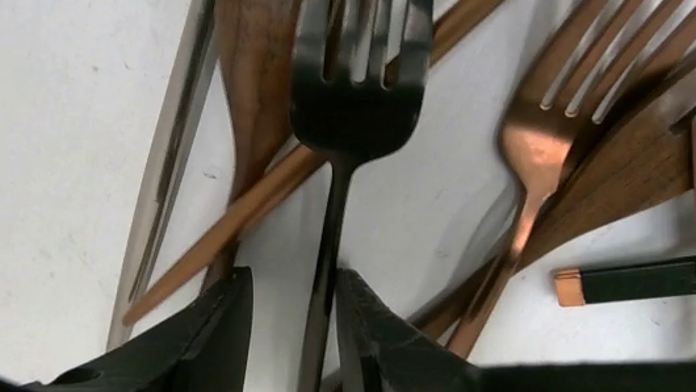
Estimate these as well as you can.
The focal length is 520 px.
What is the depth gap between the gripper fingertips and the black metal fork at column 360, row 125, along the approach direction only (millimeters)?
7 millimeters

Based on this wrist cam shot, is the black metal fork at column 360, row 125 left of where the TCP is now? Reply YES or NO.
NO

